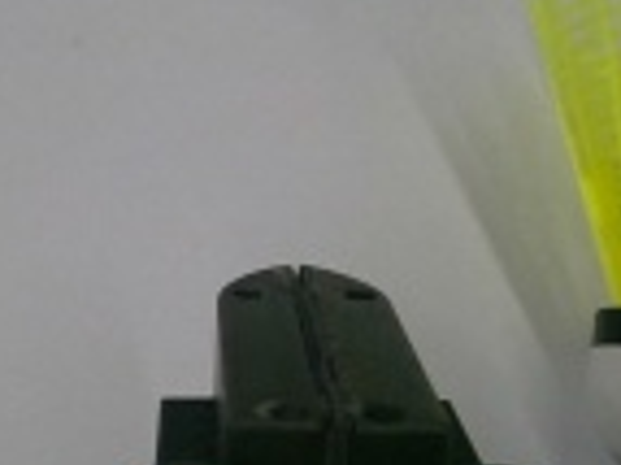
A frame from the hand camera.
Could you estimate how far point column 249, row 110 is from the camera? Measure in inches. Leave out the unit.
7.5
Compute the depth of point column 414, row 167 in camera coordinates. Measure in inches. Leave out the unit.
7.3
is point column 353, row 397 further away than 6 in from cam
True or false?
False
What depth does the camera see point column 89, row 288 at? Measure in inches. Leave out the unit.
6.8
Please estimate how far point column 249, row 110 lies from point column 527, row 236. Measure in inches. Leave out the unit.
2.3
